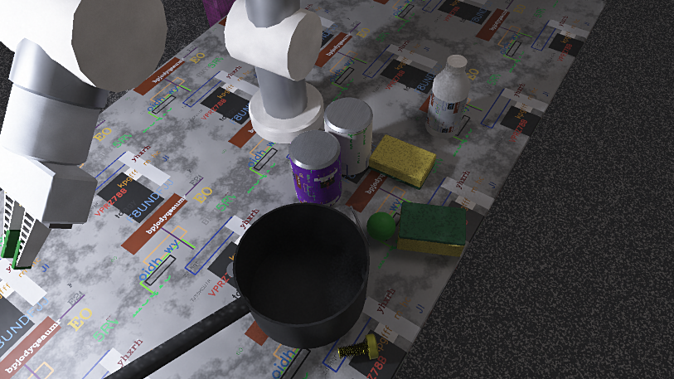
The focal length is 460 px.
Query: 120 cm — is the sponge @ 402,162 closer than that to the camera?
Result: yes
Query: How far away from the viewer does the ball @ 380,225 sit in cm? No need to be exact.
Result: ~66 cm
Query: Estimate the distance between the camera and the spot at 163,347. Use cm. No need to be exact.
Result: ~50 cm
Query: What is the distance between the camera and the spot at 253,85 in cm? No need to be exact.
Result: ~89 cm
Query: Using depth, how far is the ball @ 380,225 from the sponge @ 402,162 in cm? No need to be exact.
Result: ~13 cm
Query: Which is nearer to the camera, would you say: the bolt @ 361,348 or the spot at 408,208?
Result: the bolt @ 361,348
